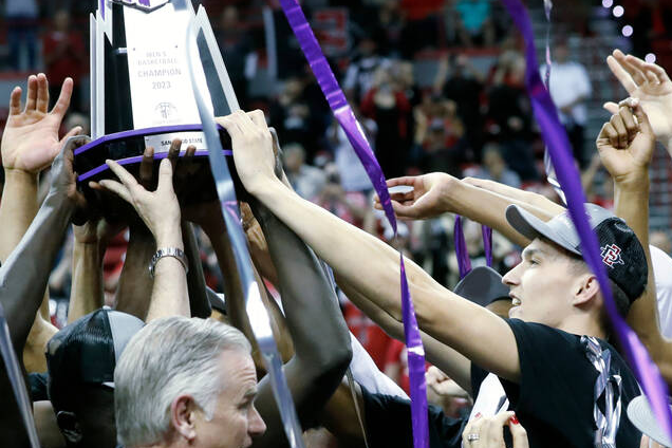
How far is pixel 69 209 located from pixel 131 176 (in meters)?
0.14

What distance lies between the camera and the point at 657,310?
366 centimetres

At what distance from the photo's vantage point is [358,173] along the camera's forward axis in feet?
42.9

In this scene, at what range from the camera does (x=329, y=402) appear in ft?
11.2

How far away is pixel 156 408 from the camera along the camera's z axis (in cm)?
243

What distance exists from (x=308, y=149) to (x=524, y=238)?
10309 millimetres

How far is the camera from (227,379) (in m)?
2.46

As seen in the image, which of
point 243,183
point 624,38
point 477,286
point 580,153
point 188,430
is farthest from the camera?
point 624,38

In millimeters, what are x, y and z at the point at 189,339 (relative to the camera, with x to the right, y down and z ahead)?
(-244, 193, 2461)

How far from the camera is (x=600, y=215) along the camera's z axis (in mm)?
3304

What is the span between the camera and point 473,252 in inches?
368

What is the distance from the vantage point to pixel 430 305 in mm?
2866

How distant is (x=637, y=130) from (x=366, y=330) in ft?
21.4

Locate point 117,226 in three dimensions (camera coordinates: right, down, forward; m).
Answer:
(-0.49, 0.01, 3.32)

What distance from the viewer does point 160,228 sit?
2.95 metres

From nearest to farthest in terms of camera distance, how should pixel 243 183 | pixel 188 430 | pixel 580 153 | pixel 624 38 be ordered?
pixel 188 430 < pixel 243 183 < pixel 580 153 < pixel 624 38

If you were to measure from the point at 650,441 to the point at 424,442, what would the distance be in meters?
0.55

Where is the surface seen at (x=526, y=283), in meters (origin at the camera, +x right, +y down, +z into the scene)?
(0.42, 0.13, 3.28)

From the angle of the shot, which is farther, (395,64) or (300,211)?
(395,64)

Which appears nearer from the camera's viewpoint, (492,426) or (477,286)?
(492,426)

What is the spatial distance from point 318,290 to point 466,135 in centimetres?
1130

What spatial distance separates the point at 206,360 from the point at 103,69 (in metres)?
0.95

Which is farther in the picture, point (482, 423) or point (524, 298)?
point (524, 298)
